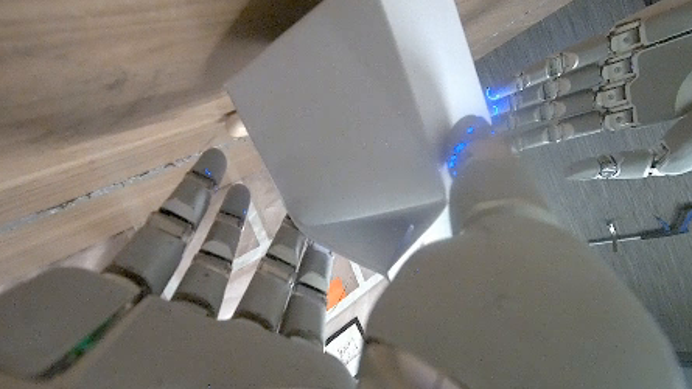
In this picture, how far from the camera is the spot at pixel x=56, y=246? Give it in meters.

0.326

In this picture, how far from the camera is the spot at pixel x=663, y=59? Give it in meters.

0.327

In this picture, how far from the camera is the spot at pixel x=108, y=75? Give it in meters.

0.125

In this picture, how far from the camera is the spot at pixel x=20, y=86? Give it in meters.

0.103

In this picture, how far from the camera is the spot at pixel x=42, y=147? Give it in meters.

0.142

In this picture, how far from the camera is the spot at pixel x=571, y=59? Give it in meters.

0.347

